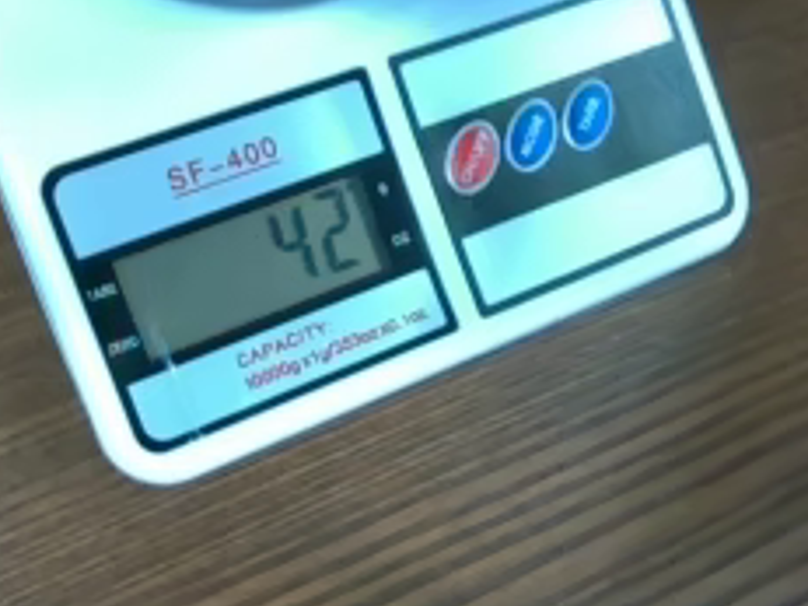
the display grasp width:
1.9cm
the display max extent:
5.0cm
